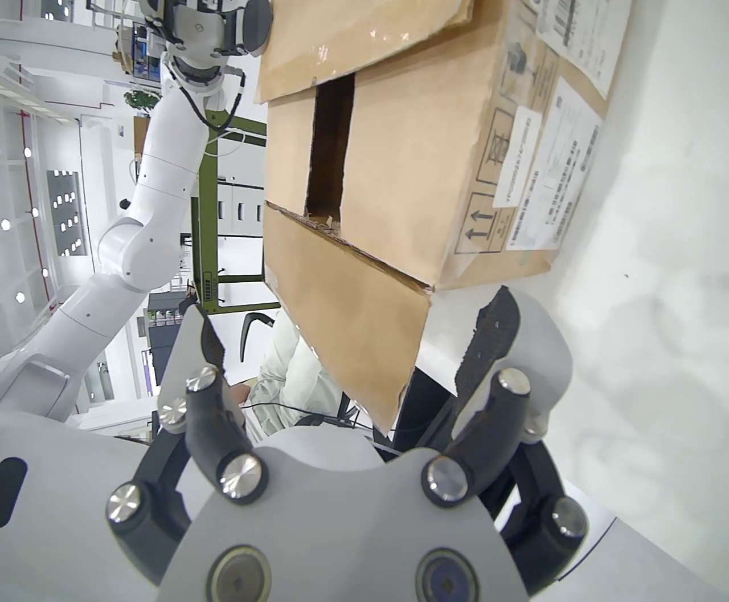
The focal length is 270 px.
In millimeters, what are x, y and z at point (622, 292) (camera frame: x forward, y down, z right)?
(193, 2, 206)

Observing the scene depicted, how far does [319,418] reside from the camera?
29.82 inches

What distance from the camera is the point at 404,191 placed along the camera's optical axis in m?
0.156

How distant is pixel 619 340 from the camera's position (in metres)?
0.197

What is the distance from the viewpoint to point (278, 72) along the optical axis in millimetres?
274

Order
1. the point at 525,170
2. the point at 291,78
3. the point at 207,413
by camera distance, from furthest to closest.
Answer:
the point at 291,78 → the point at 525,170 → the point at 207,413

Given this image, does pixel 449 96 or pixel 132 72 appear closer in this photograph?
pixel 449 96

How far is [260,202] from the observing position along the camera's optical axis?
184.7 cm

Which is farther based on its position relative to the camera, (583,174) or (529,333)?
(583,174)

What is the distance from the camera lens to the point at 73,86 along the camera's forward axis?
428.6cm

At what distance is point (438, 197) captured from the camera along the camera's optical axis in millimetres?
138

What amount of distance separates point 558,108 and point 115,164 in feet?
23.713

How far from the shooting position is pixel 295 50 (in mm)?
240

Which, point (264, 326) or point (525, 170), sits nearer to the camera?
point (525, 170)

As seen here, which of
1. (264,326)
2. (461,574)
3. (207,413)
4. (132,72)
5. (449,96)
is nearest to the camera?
(461,574)

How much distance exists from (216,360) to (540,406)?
0.347 ft

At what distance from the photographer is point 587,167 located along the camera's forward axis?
0.194 metres

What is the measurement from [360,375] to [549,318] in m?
0.162

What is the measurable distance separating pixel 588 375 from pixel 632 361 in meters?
0.036

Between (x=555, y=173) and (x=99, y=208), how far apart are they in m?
7.307

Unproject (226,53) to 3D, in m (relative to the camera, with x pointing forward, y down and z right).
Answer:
(0.314, -0.288, -0.156)

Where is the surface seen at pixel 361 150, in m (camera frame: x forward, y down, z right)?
(0.182, -0.094, 0.004)

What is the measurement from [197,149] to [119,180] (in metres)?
6.716
